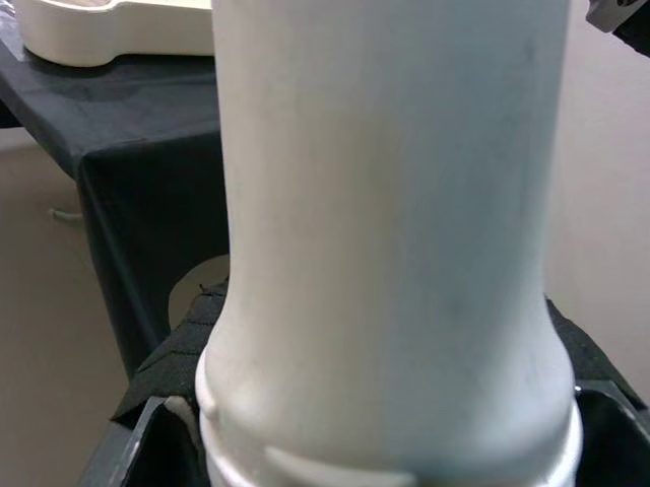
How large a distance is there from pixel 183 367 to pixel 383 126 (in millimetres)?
48

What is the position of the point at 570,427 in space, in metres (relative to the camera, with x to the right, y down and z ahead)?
(0.037, 0.028, 0.063)

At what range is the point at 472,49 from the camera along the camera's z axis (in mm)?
48

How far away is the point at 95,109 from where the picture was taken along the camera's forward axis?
246 millimetres

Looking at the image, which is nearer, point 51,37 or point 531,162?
point 531,162

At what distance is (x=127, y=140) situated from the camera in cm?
23.5

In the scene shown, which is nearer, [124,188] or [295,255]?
[295,255]

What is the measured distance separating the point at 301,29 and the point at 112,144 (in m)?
0.216

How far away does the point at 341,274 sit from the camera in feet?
0.181

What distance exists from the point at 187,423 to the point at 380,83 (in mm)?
55

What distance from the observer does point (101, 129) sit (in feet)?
0.770

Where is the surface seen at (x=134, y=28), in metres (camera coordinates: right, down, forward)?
(-0.138, -0.153, 0.292)

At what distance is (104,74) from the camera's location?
0.906ft

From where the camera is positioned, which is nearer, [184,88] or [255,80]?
[255,80]

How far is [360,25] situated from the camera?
4.7 cm

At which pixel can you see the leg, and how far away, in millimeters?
(386, 233), 53 millimeters

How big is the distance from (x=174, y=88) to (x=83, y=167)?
0.339ft

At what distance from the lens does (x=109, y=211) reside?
0.231m
